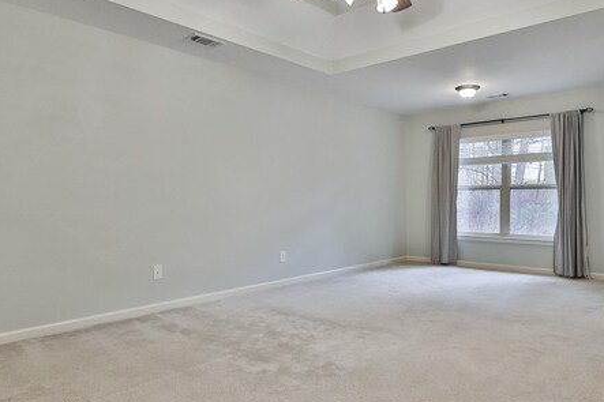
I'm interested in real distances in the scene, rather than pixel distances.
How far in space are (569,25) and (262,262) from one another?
3560 millimetres

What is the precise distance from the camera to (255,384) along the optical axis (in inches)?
90.6

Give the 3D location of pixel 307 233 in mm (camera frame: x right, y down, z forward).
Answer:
(84, 390, 5188)

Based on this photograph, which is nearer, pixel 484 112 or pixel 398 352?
pixel 398 352

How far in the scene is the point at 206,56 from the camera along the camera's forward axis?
165 inches

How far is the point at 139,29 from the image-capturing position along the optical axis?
3.57 metres

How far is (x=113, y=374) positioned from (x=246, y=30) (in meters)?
2.84

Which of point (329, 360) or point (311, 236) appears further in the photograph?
point (311, 236)

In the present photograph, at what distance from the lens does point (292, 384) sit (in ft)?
7.48

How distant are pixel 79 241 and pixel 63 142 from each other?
0.76 meters

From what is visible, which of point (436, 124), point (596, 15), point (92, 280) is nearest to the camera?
point (596, 15)

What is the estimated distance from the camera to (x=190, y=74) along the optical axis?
4.14m

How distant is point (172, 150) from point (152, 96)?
0.49 m

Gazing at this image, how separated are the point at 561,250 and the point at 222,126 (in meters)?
4.26

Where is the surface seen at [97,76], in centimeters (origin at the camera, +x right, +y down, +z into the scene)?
(-159, -98, 358)

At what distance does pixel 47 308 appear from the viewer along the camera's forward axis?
3.34 metres

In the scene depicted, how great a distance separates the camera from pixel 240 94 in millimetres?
4526

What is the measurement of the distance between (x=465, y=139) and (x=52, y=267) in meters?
5.27

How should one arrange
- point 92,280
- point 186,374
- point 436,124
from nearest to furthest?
point 186,374
point 92,280
point 436,124

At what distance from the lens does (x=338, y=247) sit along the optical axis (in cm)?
562

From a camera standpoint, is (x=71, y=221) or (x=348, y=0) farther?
(x=71, y=221)

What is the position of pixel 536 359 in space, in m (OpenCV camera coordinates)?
(1.43, 0.96, 2.51)

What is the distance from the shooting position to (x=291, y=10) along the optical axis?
3933 mm
